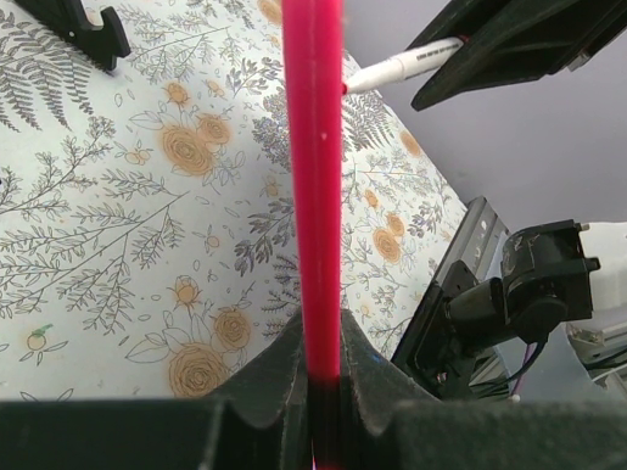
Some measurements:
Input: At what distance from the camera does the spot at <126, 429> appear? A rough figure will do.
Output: 3 cm
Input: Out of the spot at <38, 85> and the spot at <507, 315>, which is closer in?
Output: the spot at <38, 85>
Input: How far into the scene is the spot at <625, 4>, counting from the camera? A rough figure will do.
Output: 20 cm
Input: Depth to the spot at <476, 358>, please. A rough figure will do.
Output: 47 cm
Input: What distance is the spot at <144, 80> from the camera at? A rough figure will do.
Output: 37 cm
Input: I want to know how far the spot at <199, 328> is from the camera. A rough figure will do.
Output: 30 cm
